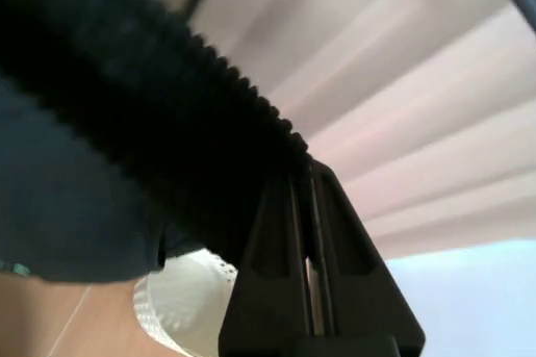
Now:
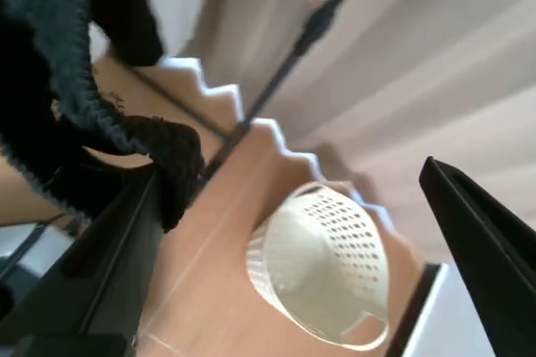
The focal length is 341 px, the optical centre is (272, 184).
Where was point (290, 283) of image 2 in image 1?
[186, 319]
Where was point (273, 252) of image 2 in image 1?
[159, 290]
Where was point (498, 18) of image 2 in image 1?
[314, 54]
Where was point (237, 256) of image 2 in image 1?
[121, 303]
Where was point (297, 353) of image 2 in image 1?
out of view
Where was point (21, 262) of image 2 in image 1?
out of view
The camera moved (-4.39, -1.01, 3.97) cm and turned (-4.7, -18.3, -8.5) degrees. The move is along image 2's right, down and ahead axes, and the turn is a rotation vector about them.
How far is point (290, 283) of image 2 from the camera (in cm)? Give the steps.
Same point in image 1: (186, 319)
Lens distortion: small
Corrected for the turn = (186, 319) rotated by (4.7, 18.3, 8.5) degrees = (281, 278)
Disparity in x = 281 − 290 = -9 px, too small to triangulate
Depth by eye ≈ 121.7 cm
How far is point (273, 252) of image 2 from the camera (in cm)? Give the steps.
Same point in image 1: (159, 290)
Lens distortion: small
Corrected for the turn = (159, 290) rotated by (4.7, 18.3, 8.5) degrees = (261, 246)
Disparity in x = 261 − 273 = -12 px
Pixels from centre = 261 − 272 = -11 px
Depth = (focal length × move right − pixels from centre × move ahead) / disparity = (341 × (-4.39) − (-11) × 3.97) / (-12) = (-1496.99 − (-43.67)) / (-12) = -1453.32 / (-12) = 121.1 cm
